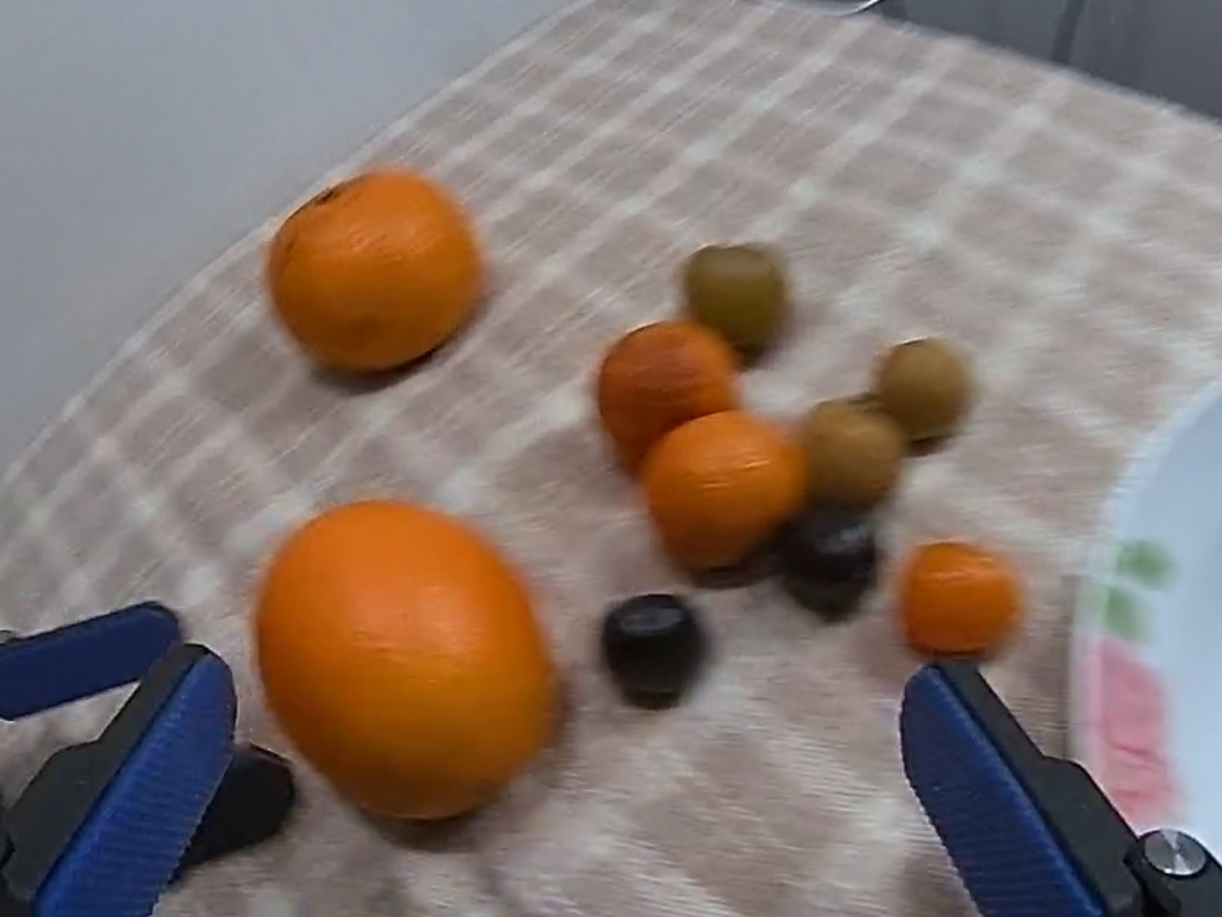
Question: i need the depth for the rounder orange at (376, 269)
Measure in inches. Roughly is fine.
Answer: Estimated at 11 in.

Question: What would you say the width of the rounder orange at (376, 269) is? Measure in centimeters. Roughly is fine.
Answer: Close to 7 cm.

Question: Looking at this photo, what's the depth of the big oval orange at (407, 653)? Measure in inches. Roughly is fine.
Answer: That's 7 in.

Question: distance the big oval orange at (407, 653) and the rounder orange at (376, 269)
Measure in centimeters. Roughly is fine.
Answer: Estimated: 14 cm.

